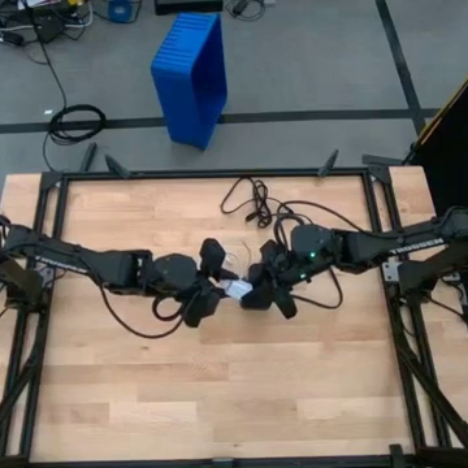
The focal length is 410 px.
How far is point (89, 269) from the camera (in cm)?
71.8
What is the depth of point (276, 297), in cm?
78.4
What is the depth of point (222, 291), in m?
0.88
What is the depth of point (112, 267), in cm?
73.7
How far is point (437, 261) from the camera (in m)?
0.84
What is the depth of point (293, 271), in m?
0.83
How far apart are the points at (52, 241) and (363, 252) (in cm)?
55.9
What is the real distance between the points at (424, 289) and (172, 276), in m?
0.56
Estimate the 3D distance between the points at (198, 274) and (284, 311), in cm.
18.1
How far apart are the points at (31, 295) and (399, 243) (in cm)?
75.1
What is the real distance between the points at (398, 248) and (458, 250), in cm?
13.8
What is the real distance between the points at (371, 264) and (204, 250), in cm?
32.1
